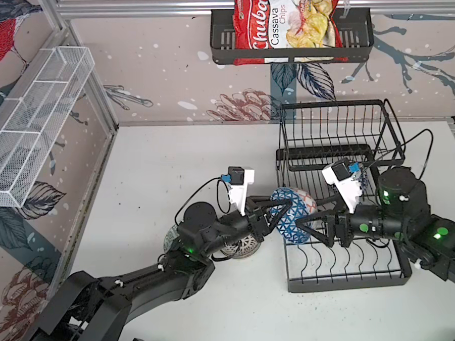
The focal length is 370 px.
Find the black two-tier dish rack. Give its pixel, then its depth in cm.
(313, 264), 91.5 cm
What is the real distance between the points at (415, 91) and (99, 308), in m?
1.091
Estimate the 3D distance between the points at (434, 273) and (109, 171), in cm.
93.5
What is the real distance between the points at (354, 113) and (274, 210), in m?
0.338
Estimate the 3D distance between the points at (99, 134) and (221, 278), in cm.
68.0
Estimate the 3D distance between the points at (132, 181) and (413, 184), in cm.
82.0
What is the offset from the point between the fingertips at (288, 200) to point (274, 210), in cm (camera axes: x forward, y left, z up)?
0.6, 2.9, -2.2
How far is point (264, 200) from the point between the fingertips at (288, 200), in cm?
4.9
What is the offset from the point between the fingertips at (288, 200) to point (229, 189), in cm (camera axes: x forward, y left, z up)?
-5.3, 11.7, 2.8
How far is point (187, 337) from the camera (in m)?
0.823
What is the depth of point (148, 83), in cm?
116.8
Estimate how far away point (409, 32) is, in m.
1.030
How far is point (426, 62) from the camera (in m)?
1.111
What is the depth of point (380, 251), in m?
0.916
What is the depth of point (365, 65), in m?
1.127
